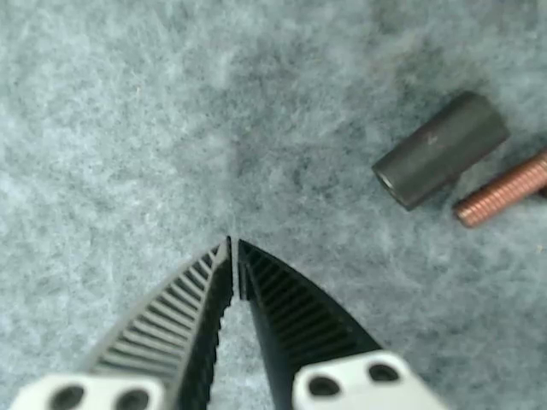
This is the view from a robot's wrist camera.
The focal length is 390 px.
Estimate the distance between the camera and the lone black sleeve at 440,149. No need to be exact.
around 106 millimetres

Which one's further back, the spot at pixel 69,281 or the spot at pixel 481,53?
the spot at pixel 69,281

What distance separates the spot at pixel 61,38 from the camera? No need to be exact.
around 115 millimetres

At what distance from the camera does the spot at pixel 181,72 appear? No need to be exact.
around 117 millimetres

Tell me the distance from the viewpoint to the spot at pixel 515,373. No need to be exact.
around 142 millimetres

At what distance from the camera does the spot at pixel 317,224 appear? No need to be exact.
around 128 millimetres

Quick one: depth of the spot at pixel 324,173? No need to be exact.
around 123 millimetres

